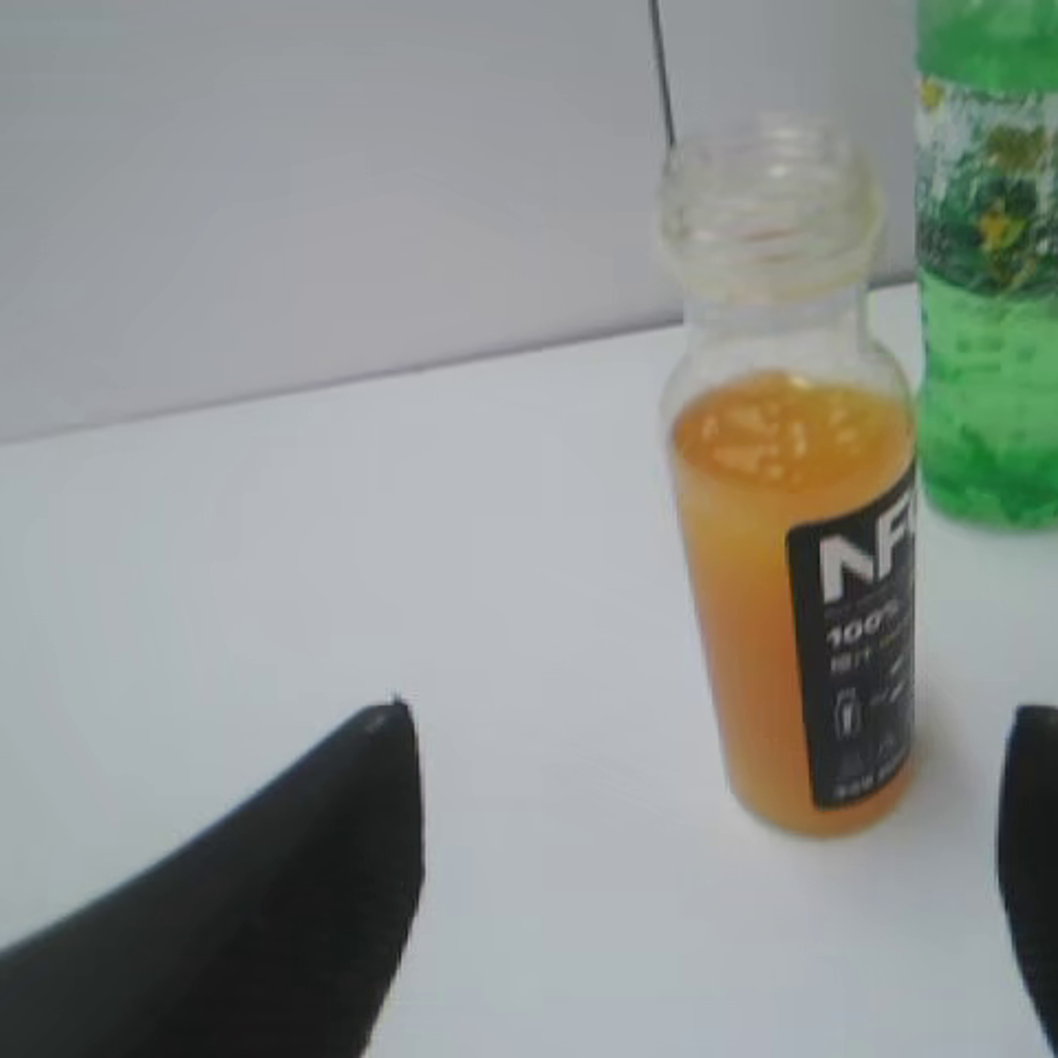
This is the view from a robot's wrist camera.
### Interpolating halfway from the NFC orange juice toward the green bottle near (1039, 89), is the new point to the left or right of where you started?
Right

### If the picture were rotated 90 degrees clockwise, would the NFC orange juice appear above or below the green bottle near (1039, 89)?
Above

